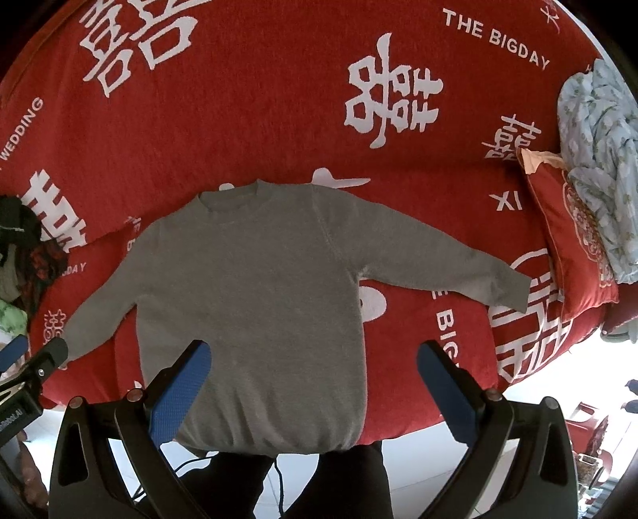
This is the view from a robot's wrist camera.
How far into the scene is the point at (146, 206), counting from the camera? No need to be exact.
43 cm
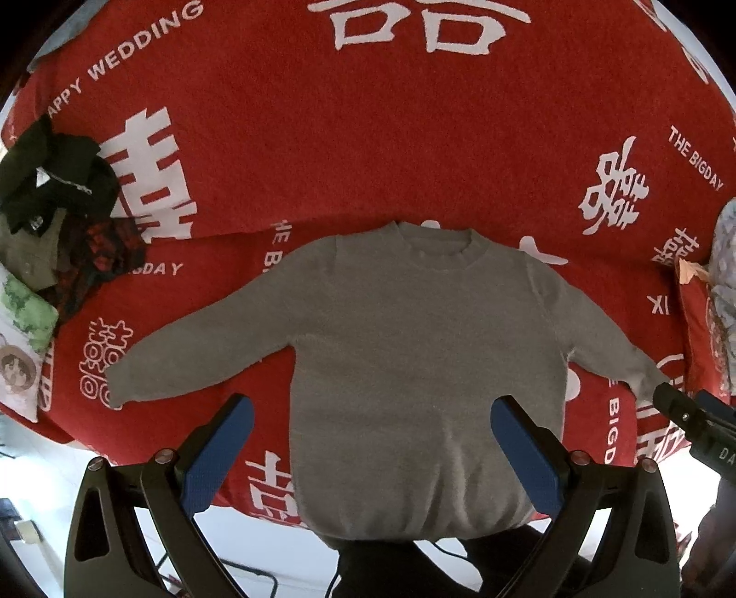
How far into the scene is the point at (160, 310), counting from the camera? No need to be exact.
41 cm
